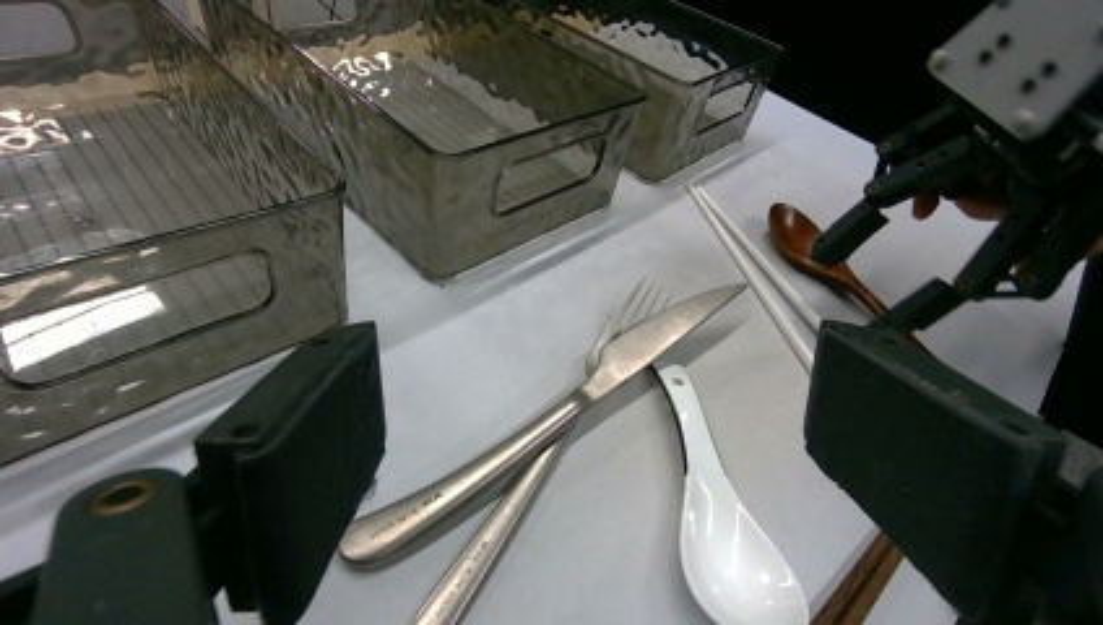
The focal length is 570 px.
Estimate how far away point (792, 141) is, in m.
0.507
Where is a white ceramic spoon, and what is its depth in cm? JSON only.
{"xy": [740, 579], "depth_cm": 20.0}
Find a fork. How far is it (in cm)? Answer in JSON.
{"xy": [500, 522], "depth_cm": 21.1}
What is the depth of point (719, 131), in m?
0.439
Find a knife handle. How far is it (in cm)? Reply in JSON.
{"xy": [381, 535], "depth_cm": 19.9}
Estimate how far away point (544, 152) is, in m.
0.289
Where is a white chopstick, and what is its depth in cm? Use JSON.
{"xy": [724, 230], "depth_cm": 38.4}
